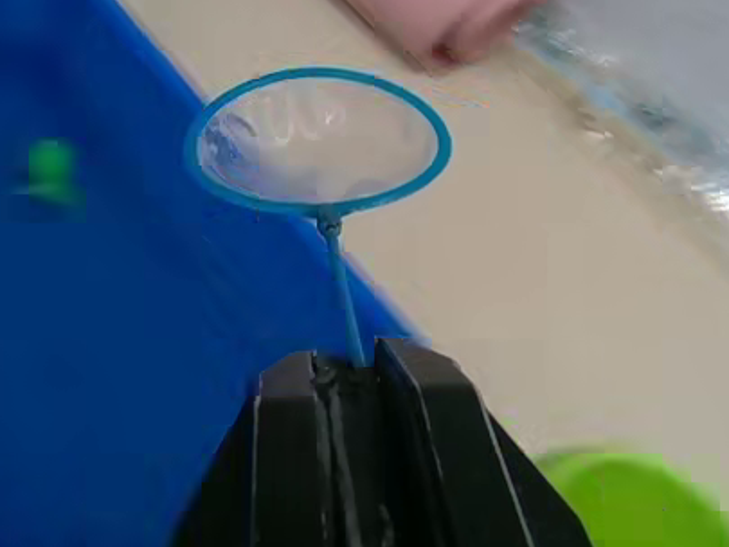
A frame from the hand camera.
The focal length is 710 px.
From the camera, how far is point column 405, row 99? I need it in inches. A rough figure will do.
approximately 9 inches
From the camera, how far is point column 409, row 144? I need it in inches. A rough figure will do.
approximately 8 inches
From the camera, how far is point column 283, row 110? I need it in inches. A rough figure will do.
approximately 8 inches
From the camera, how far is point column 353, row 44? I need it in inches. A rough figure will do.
approximately 21 inches
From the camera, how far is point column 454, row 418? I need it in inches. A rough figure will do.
approximately 3 inches
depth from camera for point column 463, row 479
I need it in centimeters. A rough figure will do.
approximately 6 centimeters
